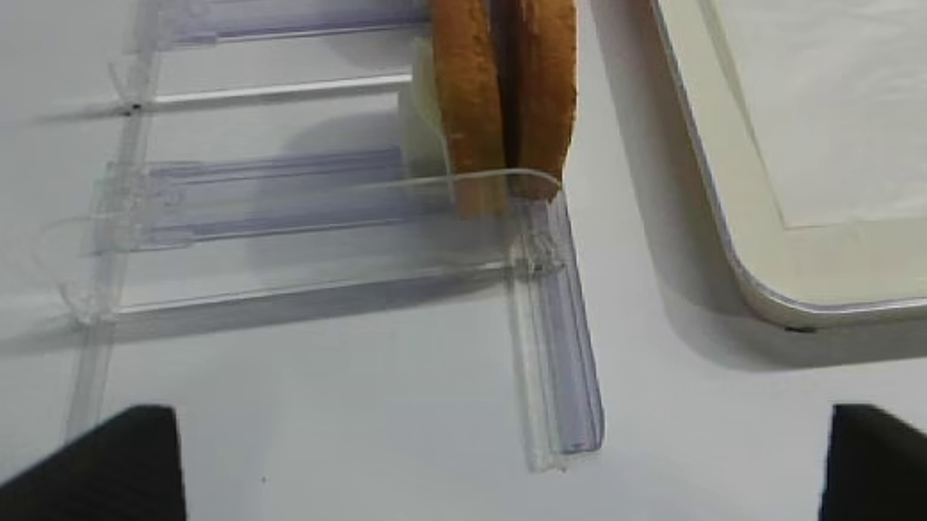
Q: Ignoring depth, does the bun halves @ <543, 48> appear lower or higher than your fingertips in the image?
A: Higher
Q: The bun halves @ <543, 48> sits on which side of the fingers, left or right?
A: Right
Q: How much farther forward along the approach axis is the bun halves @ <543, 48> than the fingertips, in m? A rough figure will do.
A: Around 0.17 meters
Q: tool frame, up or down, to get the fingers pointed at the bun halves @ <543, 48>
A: Up
